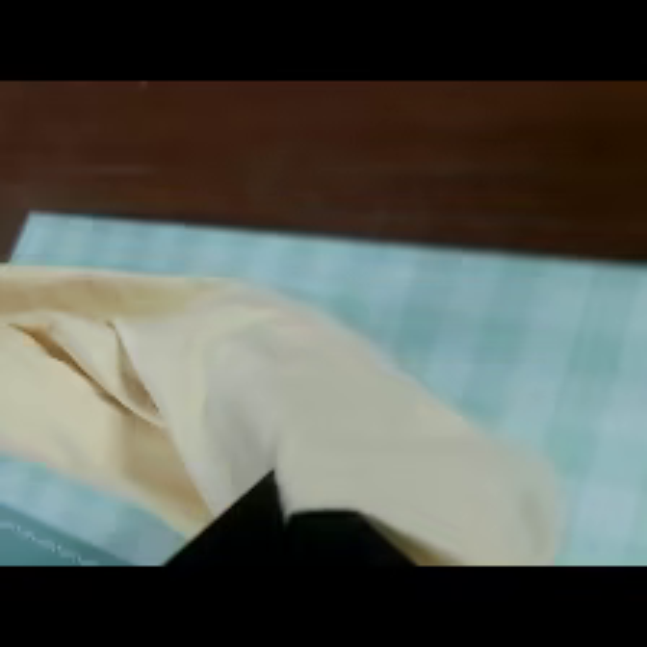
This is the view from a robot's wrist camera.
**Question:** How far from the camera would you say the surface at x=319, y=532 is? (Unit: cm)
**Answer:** Approximately 14.9 cm.

